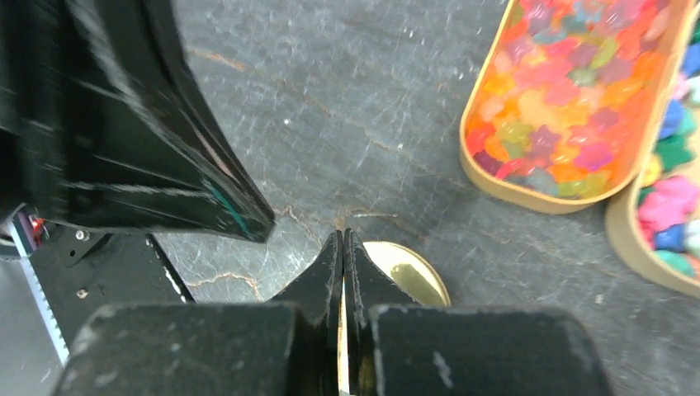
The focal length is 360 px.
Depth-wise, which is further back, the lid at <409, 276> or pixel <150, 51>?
That's the lid at <409, 276>.

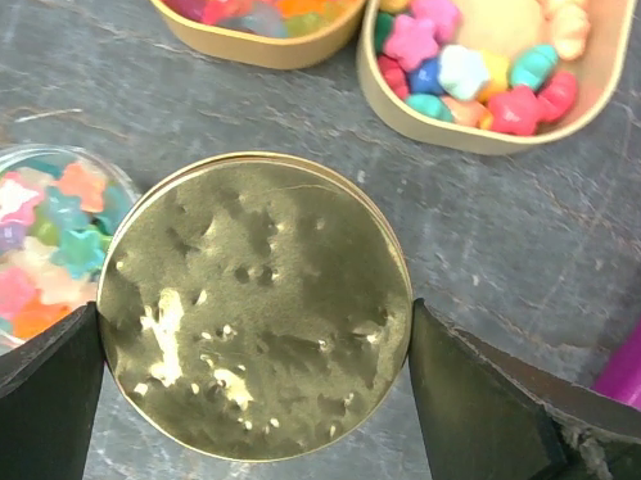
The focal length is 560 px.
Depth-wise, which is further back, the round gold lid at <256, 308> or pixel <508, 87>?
That's pixel <508, 87>.

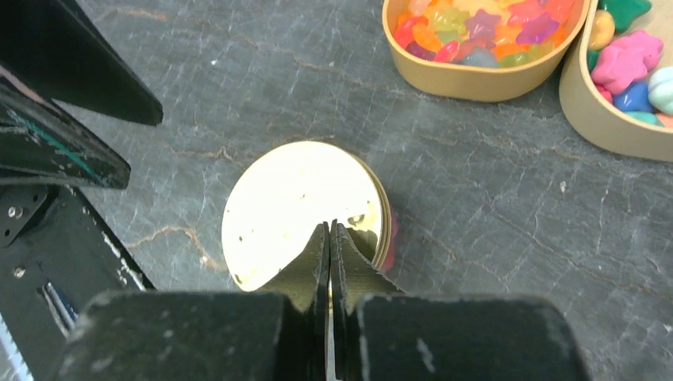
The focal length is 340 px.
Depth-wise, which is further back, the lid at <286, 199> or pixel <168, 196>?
That's pixel <168, 196>.

